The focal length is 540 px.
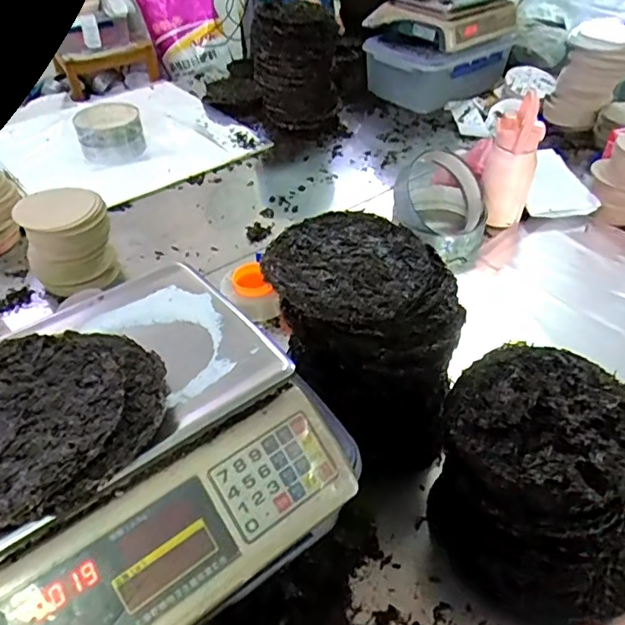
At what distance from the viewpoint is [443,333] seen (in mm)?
602

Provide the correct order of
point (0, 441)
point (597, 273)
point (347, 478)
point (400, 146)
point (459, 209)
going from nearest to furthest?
point (0, 441) < point (347, 478) < point (597, 273) < point (459, 209) < point (400, 146)

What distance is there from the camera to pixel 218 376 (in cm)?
50.5

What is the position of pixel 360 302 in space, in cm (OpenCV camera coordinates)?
(5.2, -1.0, 58.7)

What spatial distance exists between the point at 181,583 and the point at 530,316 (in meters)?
0.799

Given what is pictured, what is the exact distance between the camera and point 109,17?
7.961ft

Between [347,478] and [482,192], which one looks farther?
[482,192]

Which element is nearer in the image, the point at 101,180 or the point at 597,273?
the point at 597,273

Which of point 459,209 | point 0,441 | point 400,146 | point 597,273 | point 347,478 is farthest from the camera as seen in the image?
point 400,146

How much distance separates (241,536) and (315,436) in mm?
114

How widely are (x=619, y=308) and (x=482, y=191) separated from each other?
34.5cm

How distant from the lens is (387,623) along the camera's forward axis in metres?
0.610

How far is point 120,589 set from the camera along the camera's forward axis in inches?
17.18

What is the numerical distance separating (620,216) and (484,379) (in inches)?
32.86

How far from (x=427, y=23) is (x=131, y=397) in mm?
1297

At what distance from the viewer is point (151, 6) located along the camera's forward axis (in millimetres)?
2424

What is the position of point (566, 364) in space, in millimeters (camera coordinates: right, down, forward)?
(290, 59, 616)

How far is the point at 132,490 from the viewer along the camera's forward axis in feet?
1.496

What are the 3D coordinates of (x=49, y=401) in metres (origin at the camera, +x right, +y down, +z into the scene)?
(-0.219, 0.074, 0.451)

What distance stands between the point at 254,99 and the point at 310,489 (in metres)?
1.247

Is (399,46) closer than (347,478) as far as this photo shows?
No

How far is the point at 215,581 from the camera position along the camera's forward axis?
46.1 cm

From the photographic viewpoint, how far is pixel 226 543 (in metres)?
0.471
